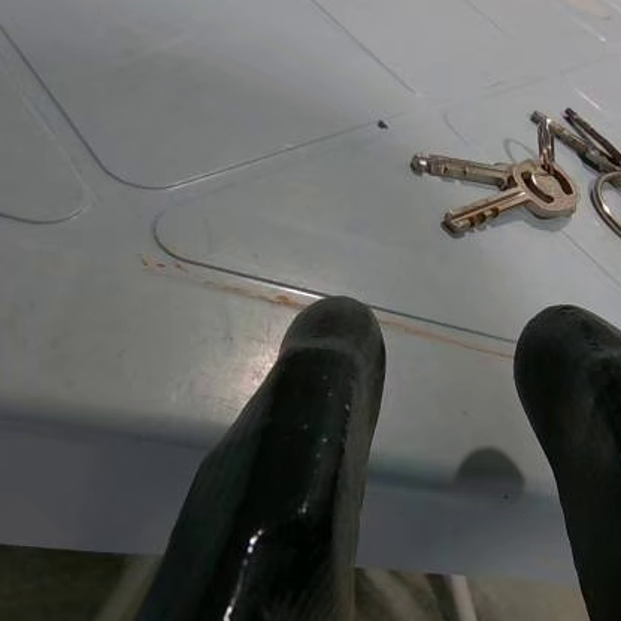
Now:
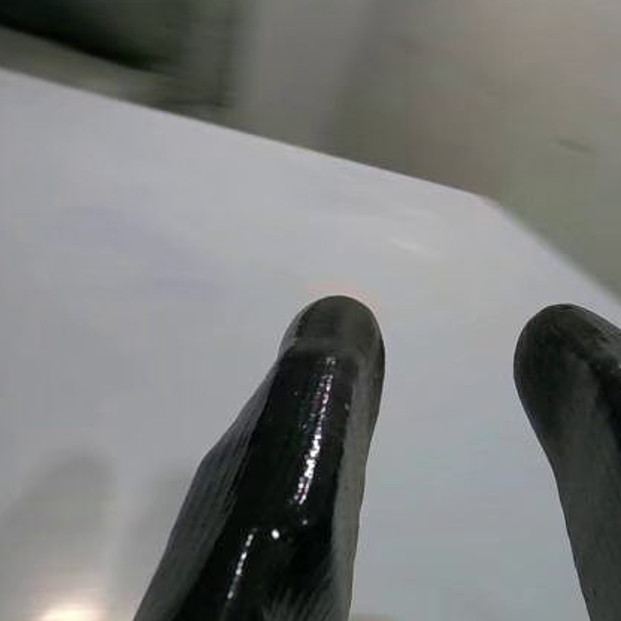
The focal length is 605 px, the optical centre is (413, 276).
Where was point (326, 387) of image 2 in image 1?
on the gripper
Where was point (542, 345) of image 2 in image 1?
on the gripper
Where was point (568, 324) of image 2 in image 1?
on the gripper
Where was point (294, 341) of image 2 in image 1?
on the gripper
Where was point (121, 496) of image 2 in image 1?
[396, 11]
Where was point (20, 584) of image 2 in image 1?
[336, 14]
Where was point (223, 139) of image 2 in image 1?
out of view
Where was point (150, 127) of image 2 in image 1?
out of view
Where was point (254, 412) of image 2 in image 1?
on the gripper
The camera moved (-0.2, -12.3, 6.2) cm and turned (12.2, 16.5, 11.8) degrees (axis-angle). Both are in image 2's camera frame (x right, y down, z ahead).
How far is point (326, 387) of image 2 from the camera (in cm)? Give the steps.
Same point in image 1: it moves with the camera, so can't triangulate
Estimated depth ≈ 7.0 cm
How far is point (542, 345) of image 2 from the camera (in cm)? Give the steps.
Same point in image 1: it moves with the camera, so can't triangulate
Estimated depth ≈ 9.4 cm
